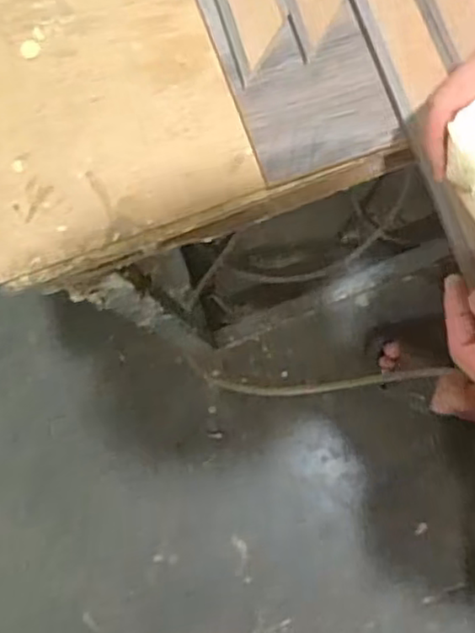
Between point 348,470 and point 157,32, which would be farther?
point 348,470

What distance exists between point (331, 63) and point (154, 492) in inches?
37.21

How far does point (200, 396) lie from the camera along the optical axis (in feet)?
4.09

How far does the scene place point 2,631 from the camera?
121.6 cm

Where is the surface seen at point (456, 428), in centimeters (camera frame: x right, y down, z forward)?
(38.6, 19.2, 117.7)

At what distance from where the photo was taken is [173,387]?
1.25 metres

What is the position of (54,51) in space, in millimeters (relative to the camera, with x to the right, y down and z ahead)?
(-128, -185, 443)

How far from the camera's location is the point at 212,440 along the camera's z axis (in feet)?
4.02

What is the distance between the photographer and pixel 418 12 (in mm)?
410

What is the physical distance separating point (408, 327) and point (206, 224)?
88.8 centimetres

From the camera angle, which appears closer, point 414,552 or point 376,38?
point 376,38

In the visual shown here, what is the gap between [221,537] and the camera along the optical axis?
3.951ft

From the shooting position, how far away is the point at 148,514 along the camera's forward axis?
1211mm

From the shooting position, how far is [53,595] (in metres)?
1.21

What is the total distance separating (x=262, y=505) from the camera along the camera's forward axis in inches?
47.49

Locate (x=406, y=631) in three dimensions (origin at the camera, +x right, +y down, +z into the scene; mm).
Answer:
(276, 502, 1139)

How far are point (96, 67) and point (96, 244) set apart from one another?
12.7 cm

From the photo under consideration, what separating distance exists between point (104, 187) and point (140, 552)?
0.93 metres

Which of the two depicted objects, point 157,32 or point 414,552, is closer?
point 157,32

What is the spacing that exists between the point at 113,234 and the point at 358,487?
2.930 feet

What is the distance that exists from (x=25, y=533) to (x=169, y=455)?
10.86 inches
